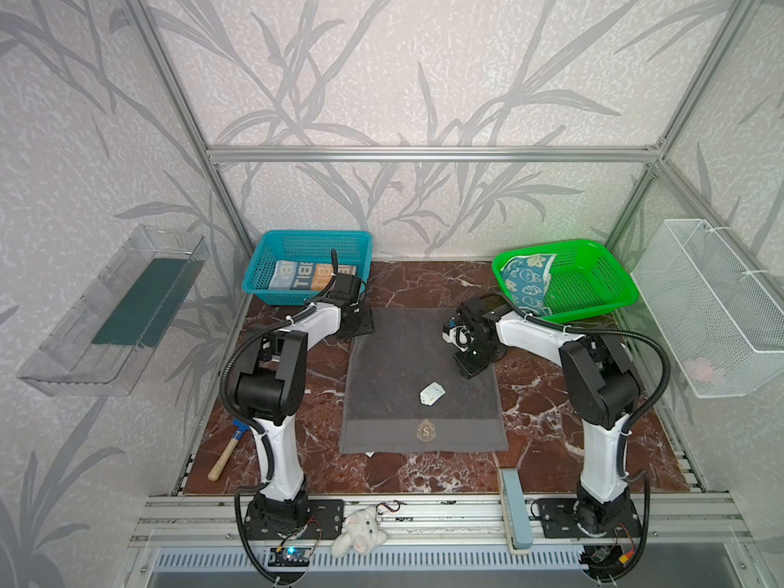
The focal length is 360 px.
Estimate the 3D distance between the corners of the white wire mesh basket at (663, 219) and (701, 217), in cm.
9.1
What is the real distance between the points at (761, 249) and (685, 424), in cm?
46.0
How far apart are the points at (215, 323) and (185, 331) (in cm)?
13.0
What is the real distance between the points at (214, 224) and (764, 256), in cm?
130.6
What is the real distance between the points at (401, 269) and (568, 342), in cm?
73.1
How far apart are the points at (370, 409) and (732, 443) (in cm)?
79.8
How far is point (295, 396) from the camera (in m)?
0.548
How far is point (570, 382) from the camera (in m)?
0.556
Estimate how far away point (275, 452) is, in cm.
58.1
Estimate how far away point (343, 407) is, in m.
0.897
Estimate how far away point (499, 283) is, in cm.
105.5
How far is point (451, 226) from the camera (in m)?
1.190
